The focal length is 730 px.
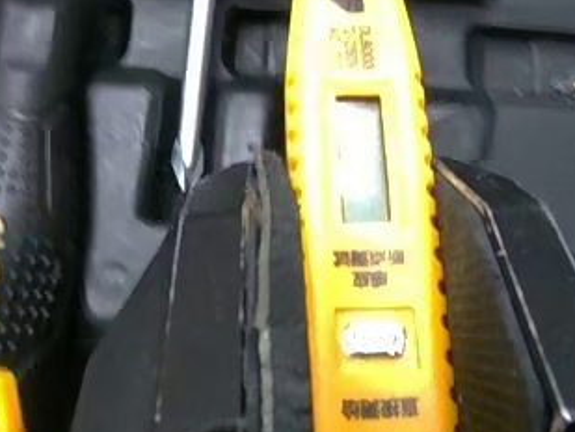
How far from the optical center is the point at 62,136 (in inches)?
4.18

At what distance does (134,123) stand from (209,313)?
5.1 centimetres

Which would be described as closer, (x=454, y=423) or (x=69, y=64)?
(x=454, y=423)

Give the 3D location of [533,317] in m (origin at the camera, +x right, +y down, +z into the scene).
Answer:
(0.021, 0.009, 0.063)

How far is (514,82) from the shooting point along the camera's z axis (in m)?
0.123

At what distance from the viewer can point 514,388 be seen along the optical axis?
0.204 ft

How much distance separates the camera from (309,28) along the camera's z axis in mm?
97

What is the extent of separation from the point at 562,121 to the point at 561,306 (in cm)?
6.0

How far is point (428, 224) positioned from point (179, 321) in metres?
0.036

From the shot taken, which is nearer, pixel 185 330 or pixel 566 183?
pixel 185 330

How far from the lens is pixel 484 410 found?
7.1 centimetres

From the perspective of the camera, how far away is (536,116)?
0.381 ft

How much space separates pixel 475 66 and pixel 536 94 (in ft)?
0.038

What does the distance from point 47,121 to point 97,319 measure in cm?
2.9

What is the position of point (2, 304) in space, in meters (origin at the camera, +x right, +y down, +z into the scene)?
(-0.038, 0.012, 0.099)

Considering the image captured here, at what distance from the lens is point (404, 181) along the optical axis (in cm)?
8.9

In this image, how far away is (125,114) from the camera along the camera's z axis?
0.356 feet

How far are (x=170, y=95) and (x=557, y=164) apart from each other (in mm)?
62

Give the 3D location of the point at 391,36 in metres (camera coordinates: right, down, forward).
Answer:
(0.014, -0.024, 0.095)

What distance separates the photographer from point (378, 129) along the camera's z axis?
9.1 cm

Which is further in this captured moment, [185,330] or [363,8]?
[363,8]
